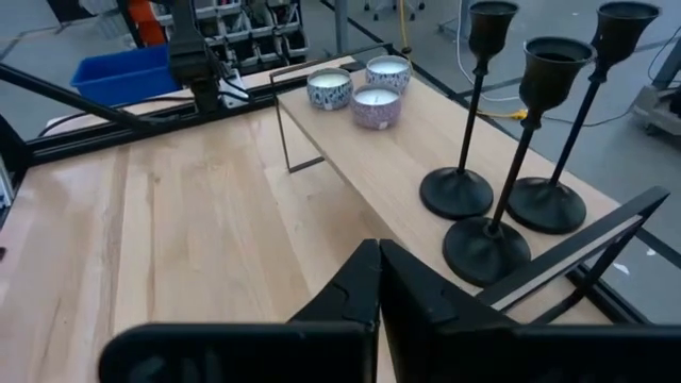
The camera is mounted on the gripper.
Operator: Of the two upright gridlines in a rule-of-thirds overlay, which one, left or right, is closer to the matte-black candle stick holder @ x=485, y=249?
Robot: Right
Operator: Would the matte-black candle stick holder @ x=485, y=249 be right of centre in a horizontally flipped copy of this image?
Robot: No
